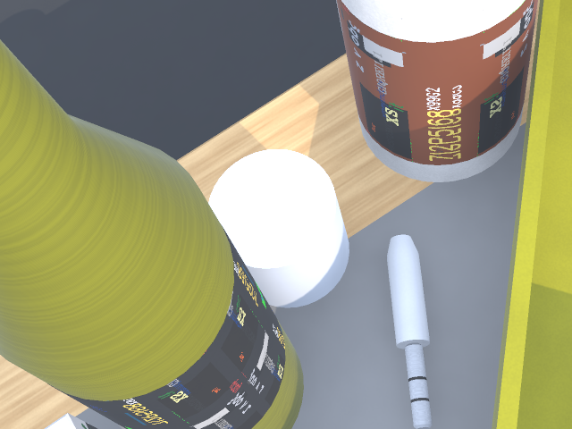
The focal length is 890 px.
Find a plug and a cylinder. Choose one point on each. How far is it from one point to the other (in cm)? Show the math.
Plug: at (410, 321), depth ≈ 31.6 cm
Cylinder: at (283, 224), depth ≈ 30.6 cm
Difference in the image plane ≈ 5.7 cm
Depth difference = 31.6 - 30.6 = 1.0 cm
Distance = √(difference in the image plane² + depth difference²) = √(5.7² + 1.0²) = 5.8 cm
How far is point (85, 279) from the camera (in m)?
0.17
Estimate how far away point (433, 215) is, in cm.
34.4
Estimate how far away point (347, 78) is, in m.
0.38
